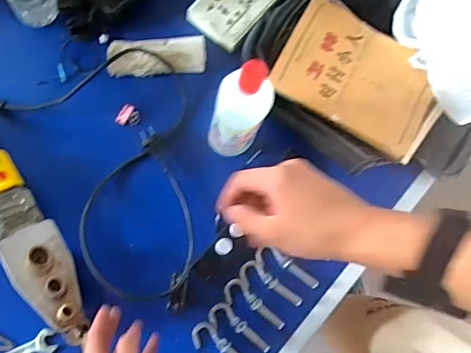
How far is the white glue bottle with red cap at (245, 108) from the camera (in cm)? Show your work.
Edges: (263, 61), (216, 153)
Real size ≈ 11.9 cm
Size in pixels = √((263 − 216)² + (153 − 61)²) = 103 px
Focal length ≈ 460 px
Depth = focal length × real size ÷ size in pixels = 460 × 11.9 ÷ 103 = 53.1 cm
